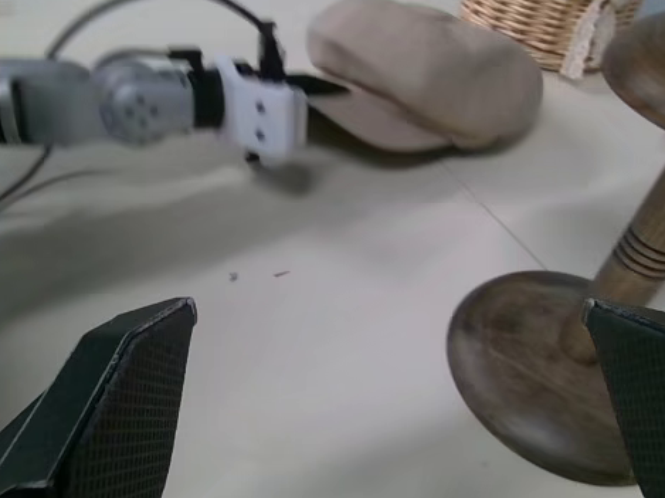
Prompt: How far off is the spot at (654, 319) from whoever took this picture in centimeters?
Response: 8.7 centimetres

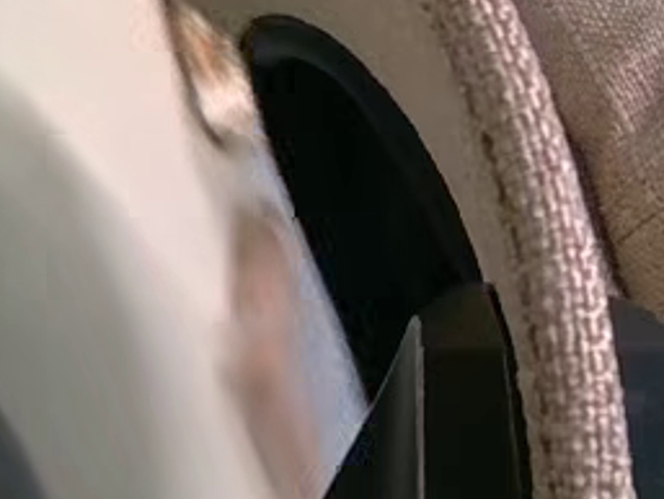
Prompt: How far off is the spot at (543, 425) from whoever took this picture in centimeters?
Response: 6.3 centimetres

